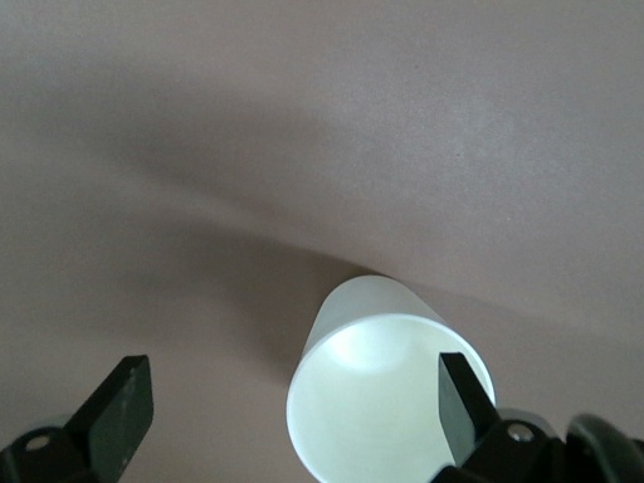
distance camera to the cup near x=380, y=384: 24 centimetres
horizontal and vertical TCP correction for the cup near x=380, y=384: Right: 4 centimetres, down: 5 centimetres
